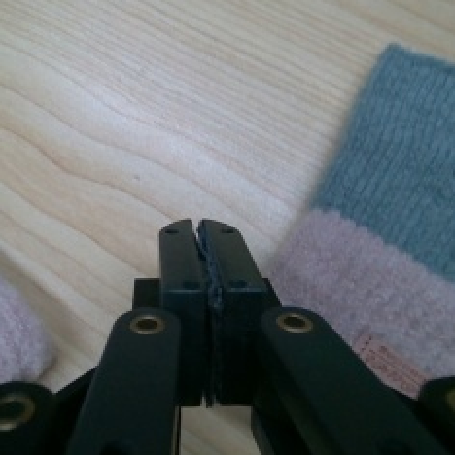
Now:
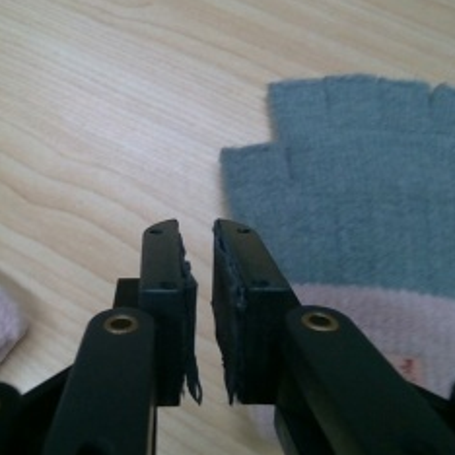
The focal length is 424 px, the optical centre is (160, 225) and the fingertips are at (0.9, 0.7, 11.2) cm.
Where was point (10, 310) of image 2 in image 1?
[31, 329]
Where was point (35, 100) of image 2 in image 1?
[79, 32]
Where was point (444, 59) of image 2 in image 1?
out of view
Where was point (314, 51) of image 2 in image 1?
out of view
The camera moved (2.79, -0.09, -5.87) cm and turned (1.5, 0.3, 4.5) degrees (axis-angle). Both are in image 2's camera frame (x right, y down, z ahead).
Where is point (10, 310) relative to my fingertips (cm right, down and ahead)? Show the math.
Same point in image 1: (31, 329)
Lens distortion: small
Corrected for the turn = (31, 329) rotated by (-1.5, -0.3, -4.5) degrees = (37, 351)
Disparity in y = 351 - 310 = 41 px
Pixels from centre = 351 - 225 = 126 px
Depth = (focal length × move down - pixels from centre × move ahead) / disparity = (424 × (-0.09) - 126 × (-5.87)) / 41 = (-38.16 - (-739.62)) / 41 = 701.46 / 41 = 17.1 cm
Right of the camera = (x - centre x) × depth / focal length = (10 - 160) × 17.1 / 424 = -6.0 cm
Down from the camera = (y - centre y) × depth / focal length = (310 - 225) × 17.1 / 424 = 3.4 cm
Offset = (right, down, depth) - fingertips = (-6.0, 3.4, 17.1) - (0.9, 0.7, 11.2) = (-6.9, 2.7, 5.9) cm
Between the fingers? no
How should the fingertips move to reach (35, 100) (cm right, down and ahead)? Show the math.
Same point in image 1: (79, 32)
Lens distortion: small
Corrected for the turn = (79, 32) rotated by (-1.5, -0.3, -4.5) degrees = (63, 52)
Disparity in y = 52 - 100 = -48 px
Pixels from centre = 52 - 225 = -173 px
Depth = (focal length × move down - pixels from centre × move ahead) / disparity = (424 × (-0.09) - (-173) × (-5.87)) / (-48) = (-38.16 - 1015.51) / (-48) = -1053.67 / (-48) = 22.0 cm
Right of the camera = (x - centre x) × depth / focal length = (35 - 160) × 22.0 / 424 = -6.5 cm
Down from the camera = (y - centre y) × depth / focal length = (100 - 225) × 22.0 / 424 = -6.5 cm
Offset = (right, down, depth) - fingertips = (-6.5, -6.5, 22.0) - (0.9, 0.7, 11.2) = (-7.4, -7.2, 10.8) cm
Between the fingers? no
